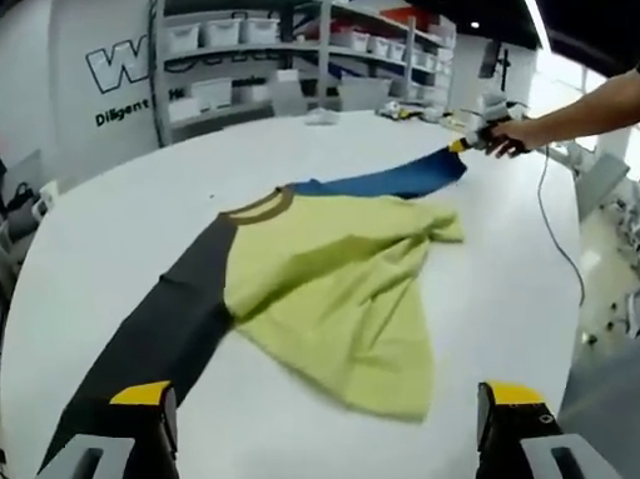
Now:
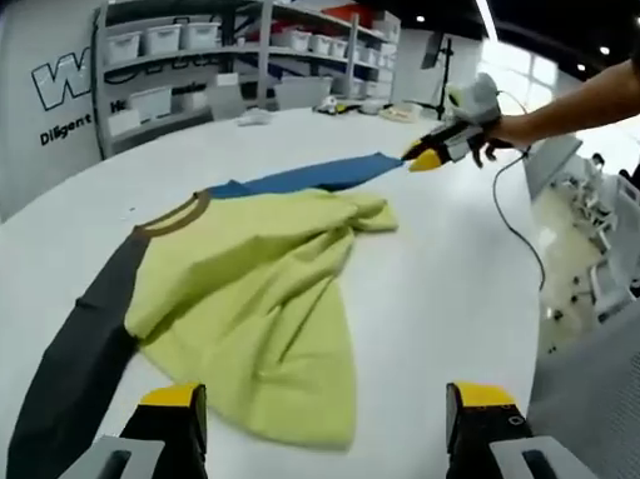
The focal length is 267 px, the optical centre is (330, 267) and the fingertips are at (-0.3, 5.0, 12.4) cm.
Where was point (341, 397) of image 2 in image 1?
[420, 378]
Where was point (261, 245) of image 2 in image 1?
[353, 244]
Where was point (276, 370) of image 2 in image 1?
[368, 353]
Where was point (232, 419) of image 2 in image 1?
[331, 392]
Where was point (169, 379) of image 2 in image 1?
[268, 356]
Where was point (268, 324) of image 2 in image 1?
[362, 314]
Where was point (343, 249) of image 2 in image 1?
[421, 254]
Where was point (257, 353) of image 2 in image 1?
[353, 337]
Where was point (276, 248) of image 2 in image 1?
[367, 248]
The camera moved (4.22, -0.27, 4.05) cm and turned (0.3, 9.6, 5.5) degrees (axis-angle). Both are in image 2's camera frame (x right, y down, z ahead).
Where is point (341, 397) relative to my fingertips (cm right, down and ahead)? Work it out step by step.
In image 1: (420, 378)
Lens distortion: too large to triangulate
Estimated depth ≈ 17.3 cm
Right of the camera ≈ 0.8 cm
Down from the camera ≈ 9.2 cm
From the fingertips = (right, down, depth) - fingertips = (0.8, 9.2, 17.3) - (-0.3, 5.0, 12.4) = (1.1, 4.2, 4.9) cm
Would closing now pinch that exact spot? no
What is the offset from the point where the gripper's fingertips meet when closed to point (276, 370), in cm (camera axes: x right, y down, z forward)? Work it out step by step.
In image 1: (368, 353)
Lens distortion: too large to triangulate
Estimated depth ≈ 18.4 cm
Right of the camera ≈ -4.0 cm
Down from the camera ≈ 7.7 cm
From the fingertips = (right, down, depth) - fingertips = (-4.0, 7.7, 18.4) - (-0.3, 5.0, 12.4) = (-3.7, 2.7, 6.0) cm
Would closing now pinch that exact spot? no
